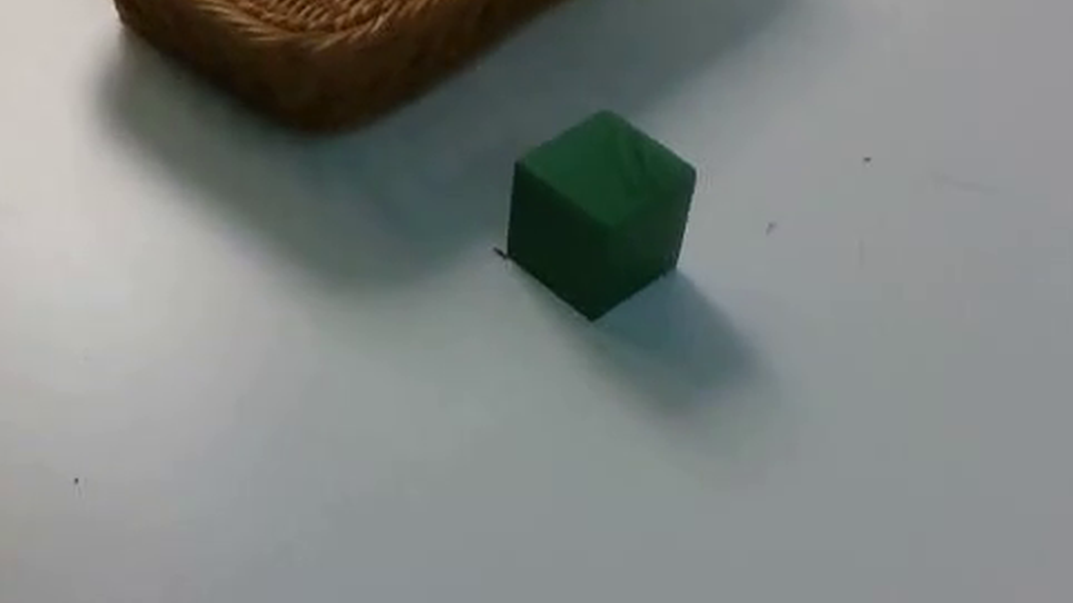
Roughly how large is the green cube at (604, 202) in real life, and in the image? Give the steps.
Actual span ≈ 6.8 cm
Endpoints: (543, 284), (651, 140)
Apparent span = √((651 - 543)² + (284 - 140)²) = 180 px
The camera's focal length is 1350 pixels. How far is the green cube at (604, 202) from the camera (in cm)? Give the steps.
Depth = focal length · actual span / apparent span = 1350 · 6.8 / 180 = 51.0 cm
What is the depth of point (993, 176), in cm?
59.1
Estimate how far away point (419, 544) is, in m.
0.465
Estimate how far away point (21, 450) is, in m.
0.488
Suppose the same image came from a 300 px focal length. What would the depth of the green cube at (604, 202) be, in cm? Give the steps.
Depth = focal length · actual span / apparent span = 300 · 6.8 / 180 = 11.3 cm
